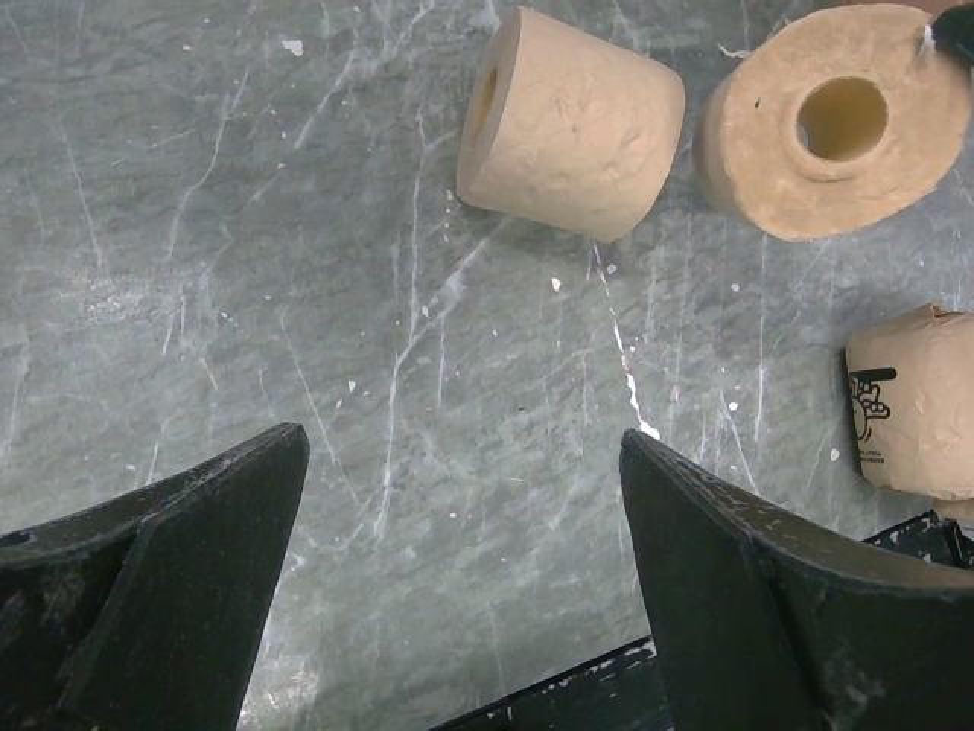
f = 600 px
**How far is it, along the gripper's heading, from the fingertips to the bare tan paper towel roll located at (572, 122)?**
approx. 23.5 cm

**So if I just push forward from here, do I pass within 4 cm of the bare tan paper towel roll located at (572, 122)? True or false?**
false

